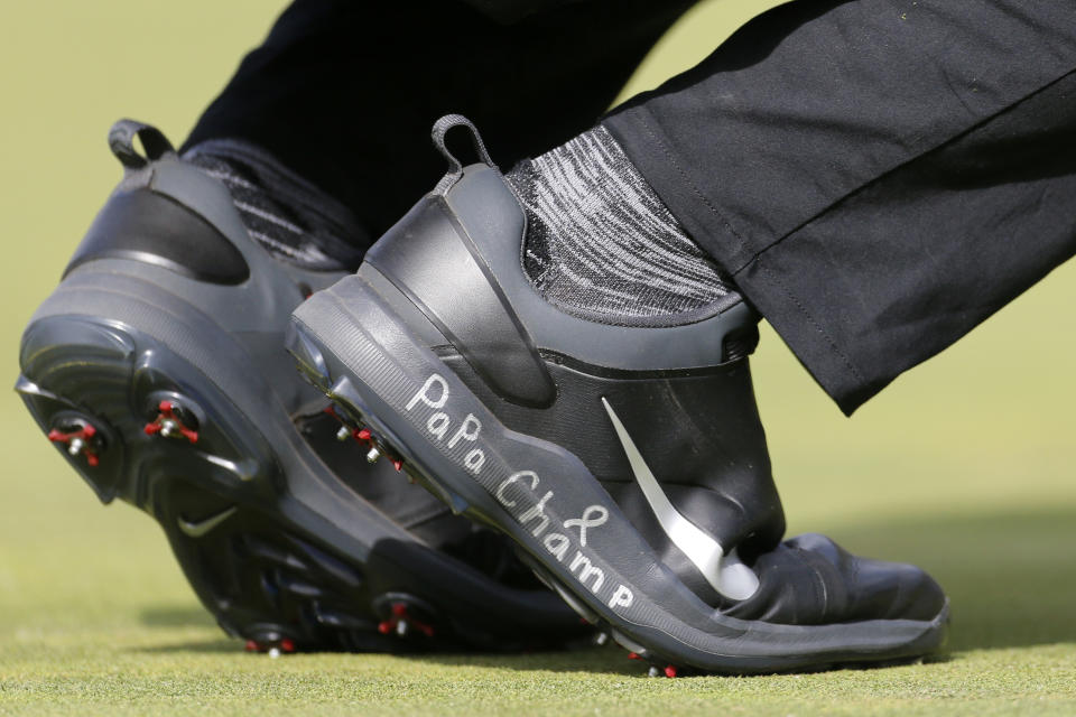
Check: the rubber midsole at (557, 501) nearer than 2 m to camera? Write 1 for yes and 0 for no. 1
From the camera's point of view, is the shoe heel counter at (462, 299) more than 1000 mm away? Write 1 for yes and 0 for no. 0
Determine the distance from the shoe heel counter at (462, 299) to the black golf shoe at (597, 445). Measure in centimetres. 7.9 cm
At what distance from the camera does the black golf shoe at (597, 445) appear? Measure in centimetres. 76.0 cm
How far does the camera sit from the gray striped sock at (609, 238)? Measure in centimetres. 77.5 cm
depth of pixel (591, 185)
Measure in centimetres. 78.0 cm
